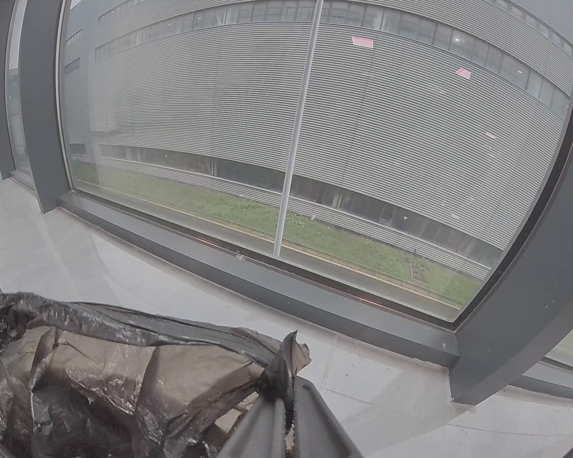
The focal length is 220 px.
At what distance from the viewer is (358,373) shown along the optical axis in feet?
1.06

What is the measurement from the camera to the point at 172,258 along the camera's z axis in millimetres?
477

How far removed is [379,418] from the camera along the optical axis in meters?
0.25

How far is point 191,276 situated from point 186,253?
54 mm

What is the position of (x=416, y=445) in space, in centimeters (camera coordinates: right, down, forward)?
(21.2, 33.3, 21.0)

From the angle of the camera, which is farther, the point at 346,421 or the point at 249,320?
the point at 249,320

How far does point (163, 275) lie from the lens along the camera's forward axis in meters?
0.45

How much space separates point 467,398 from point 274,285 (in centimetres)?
44.8

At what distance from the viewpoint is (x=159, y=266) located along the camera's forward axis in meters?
0.47

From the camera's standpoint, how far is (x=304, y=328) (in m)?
0.40

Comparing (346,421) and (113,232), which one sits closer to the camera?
(346,421)

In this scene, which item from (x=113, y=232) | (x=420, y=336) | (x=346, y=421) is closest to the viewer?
(x=346, y=421)

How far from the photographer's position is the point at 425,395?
0.29 meters

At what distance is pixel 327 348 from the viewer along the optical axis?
1.190 feet

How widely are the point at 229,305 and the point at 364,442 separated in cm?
34.5

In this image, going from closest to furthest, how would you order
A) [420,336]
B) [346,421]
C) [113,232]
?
1. [346,421]
2. [420,336]
3. [113,232]

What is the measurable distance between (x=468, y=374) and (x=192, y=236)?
67.1 centimetres

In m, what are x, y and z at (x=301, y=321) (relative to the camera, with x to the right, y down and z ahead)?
(0.030, 0.182, 0.405)

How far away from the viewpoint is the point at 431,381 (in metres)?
0.31

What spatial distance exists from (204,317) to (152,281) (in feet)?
0.52

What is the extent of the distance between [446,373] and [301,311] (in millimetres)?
339

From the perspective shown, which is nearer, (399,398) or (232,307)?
(399,398)

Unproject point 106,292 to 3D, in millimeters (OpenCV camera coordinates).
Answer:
(-394, 123, 378)
